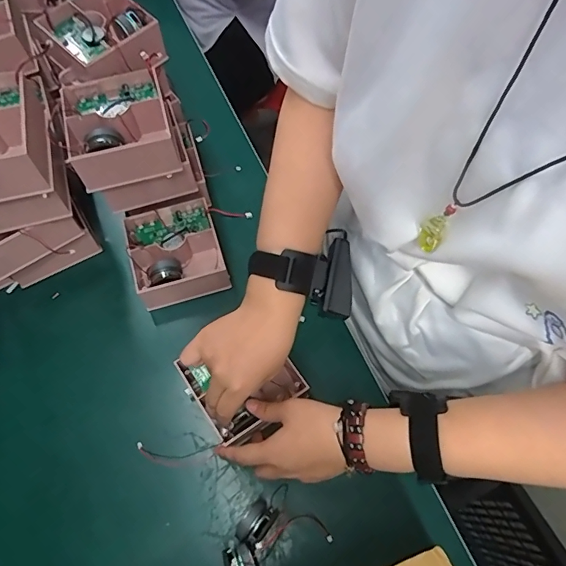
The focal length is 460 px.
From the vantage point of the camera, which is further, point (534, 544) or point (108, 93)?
point (534, 544)

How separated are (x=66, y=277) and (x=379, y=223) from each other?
40.3 centimetres

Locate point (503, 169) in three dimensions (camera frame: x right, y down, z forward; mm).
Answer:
(110, -56, 233)

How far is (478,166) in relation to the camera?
24.5 centimetres

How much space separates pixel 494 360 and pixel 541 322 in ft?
0.32

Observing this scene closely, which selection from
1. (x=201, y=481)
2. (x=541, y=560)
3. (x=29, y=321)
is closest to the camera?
(x=201, y=481)

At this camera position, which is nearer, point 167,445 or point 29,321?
point 167,445

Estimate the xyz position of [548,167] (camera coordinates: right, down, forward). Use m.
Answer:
(0.119, -0.051, 0.210)

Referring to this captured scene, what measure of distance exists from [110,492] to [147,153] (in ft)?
1.12

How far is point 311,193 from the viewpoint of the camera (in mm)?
389

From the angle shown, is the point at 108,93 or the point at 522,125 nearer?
the point at 522,125

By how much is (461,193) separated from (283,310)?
174mm

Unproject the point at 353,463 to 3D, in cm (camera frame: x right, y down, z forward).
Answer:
(5.7, 14.7, 36.7)

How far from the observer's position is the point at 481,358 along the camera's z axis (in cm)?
39.0

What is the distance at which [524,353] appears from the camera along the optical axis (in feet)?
1.22

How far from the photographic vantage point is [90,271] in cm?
56.1

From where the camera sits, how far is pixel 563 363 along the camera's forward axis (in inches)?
13.34

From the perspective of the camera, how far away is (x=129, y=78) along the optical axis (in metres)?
0.48

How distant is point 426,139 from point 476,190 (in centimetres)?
4.0

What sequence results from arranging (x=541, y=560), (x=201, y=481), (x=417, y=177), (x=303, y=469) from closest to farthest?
(x=417, y=177), (x=303, y=469), (x=201, y=481), (x=541, y=560)

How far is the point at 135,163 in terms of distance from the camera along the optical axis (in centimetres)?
45.7

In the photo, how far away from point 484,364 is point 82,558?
0.41 metres

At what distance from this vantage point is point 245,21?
88.2 centimetres
